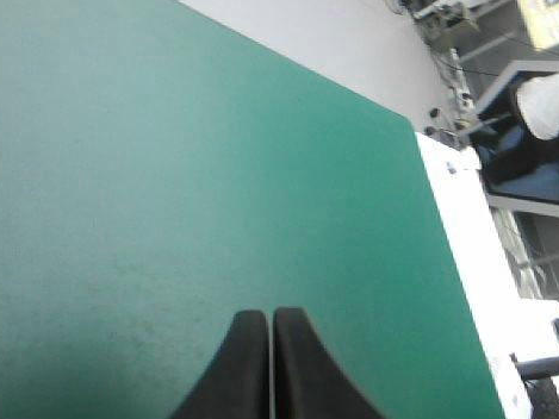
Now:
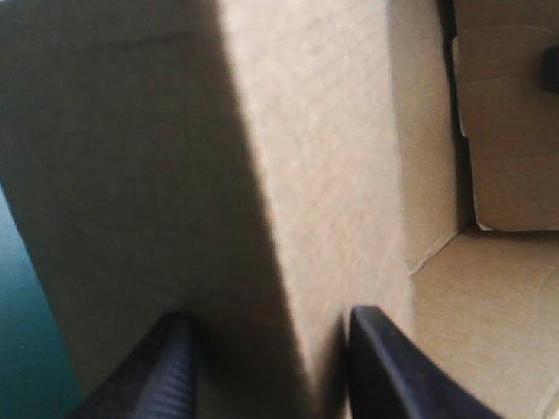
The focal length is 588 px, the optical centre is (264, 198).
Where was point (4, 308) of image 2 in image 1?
[57, 381]
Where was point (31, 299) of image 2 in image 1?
[80, 375]
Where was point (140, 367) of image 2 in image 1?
on the gripper
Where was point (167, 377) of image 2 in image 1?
on the gripper
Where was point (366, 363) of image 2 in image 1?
on the gripper
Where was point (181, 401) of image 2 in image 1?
on the gripper
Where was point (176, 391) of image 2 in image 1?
on the gripper
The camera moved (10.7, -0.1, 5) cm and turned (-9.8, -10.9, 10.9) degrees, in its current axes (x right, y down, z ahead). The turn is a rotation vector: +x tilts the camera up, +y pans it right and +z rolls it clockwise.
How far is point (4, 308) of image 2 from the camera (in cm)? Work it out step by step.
Same point in image 1: (57, 381)
Lens distortion: small
Without the rotation = (57, 381) rotated by (9.8, 10.9, -10.9) degrees = (207, 293)
Disparity in x = 207 − 4 = 203 px
Pixels from centre = 207 − 264 = -57 px
Depth = (focal length × move right − pixels from centre × move ahead) / disparity = (588 × 10.7 − (-57) × 5) / 203 = (6291.6 − (-285)) / 203 = 6576.6 / 203 = 32.4 cm
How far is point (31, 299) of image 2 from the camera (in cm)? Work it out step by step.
Same point in image 1: (80, 375)
Lens distortion: small
Without the rotation = (80, 375) rotated by (9.8, 10.9, -10.9) degrees = (226, 285)
Disparity in x = 226 − 31 = 195 px
Pixels from centre = 226 − 264 = -38 px
Depth = (focal length × move right − pixels from centre × move ahead) / disparity = (588 × 10.7 − (-38) × 5) / 195 = (6291.6 − (-190)) / 195 = 6481.6 / 195 = 33.2 cm
